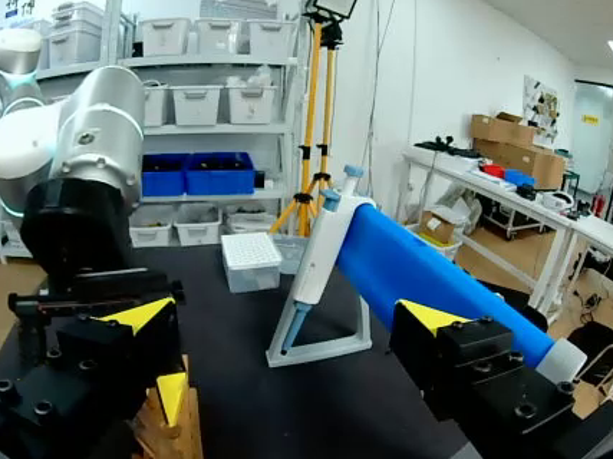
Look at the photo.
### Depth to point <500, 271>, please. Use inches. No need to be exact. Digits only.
83

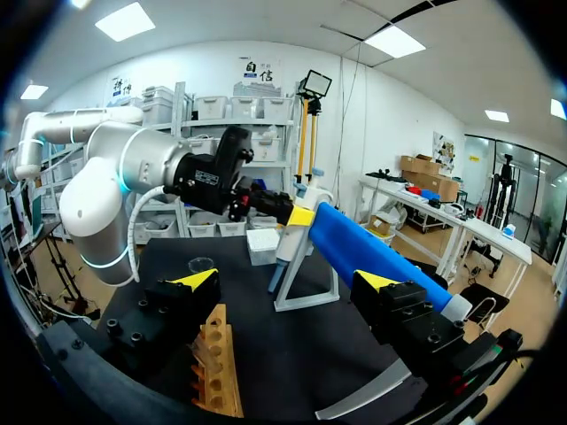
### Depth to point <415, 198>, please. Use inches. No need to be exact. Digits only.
60

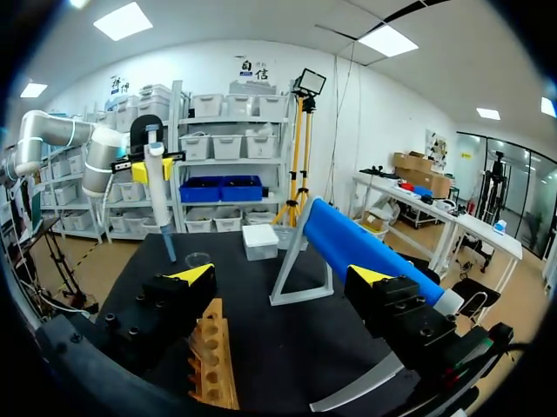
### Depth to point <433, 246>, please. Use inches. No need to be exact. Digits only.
76

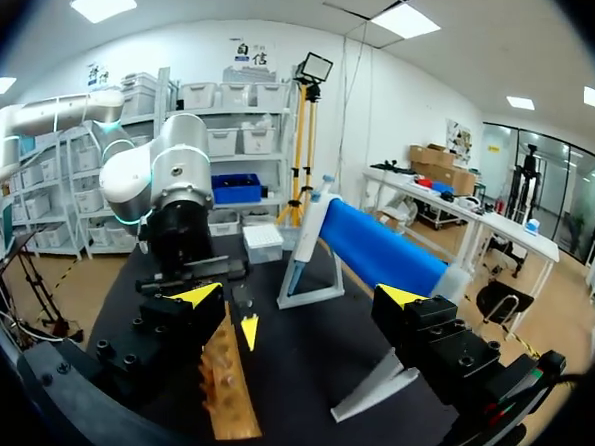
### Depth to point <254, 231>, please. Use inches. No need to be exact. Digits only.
26

